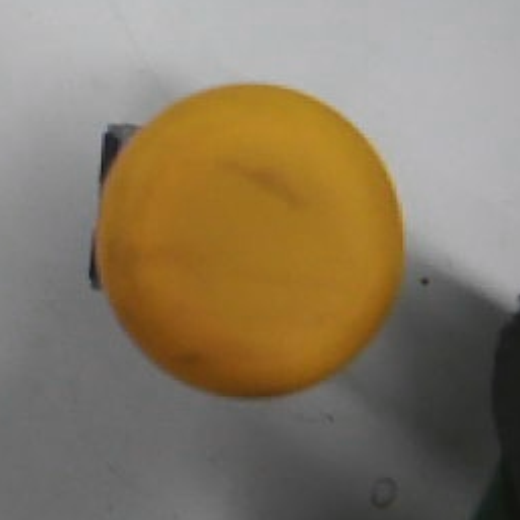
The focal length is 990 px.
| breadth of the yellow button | 3.8cm |
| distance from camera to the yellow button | 12.0cm |
